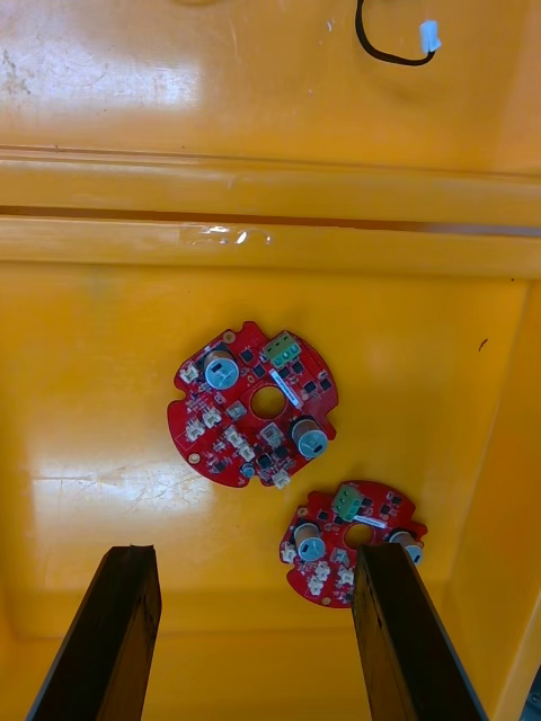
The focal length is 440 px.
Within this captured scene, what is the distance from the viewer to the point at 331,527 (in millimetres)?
272

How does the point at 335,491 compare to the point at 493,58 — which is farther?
the point at 335,491

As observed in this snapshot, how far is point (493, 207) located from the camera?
15.3 cm

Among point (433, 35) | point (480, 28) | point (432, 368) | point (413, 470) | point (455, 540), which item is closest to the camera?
point (433, 35)

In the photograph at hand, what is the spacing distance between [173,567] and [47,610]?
9.3 centimetres

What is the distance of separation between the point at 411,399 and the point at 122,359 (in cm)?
16.2

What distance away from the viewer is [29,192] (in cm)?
14.3

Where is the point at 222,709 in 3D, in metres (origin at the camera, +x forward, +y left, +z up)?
(0.278, 0.024, -0.229)

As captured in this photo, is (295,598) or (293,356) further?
(295,598)

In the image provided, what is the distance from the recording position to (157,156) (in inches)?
7.81

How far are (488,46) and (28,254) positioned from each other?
0.687 ft

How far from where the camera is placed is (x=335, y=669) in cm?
29.8

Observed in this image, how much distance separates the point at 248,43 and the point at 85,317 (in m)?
0.146

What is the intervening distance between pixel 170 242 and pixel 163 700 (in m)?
0.293

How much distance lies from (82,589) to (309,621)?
0.157m

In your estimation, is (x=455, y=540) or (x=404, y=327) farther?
(x=455, y=540)

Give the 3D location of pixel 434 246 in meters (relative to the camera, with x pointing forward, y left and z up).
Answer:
(0.157, -0.062, 0.037)

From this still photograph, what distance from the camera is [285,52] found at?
188 mm

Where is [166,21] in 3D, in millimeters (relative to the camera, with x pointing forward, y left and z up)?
(181, 39, 136)

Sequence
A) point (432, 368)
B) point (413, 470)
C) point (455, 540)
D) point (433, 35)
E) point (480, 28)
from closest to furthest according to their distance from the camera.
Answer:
point (433, 35) → point (480, 28) → point (432, 368) → point (413, 470) → point (455, 540)

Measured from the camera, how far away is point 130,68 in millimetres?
186

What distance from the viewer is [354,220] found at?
0.501ft

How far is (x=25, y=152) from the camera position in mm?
194
